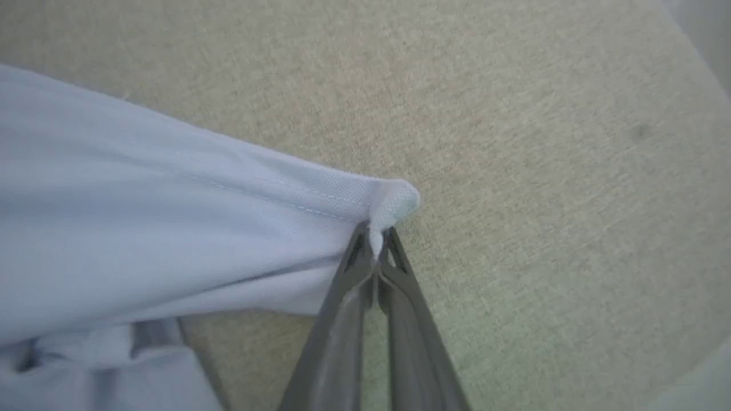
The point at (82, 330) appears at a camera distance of 10 cm.
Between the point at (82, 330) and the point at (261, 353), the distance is 6 cm.
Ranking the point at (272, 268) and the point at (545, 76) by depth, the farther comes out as the point at (545, 76).
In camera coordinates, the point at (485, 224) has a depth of 11 cm.
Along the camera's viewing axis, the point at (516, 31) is 12 cm out.
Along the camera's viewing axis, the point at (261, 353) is 10 cm out.
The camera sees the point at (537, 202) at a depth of 11 cm.
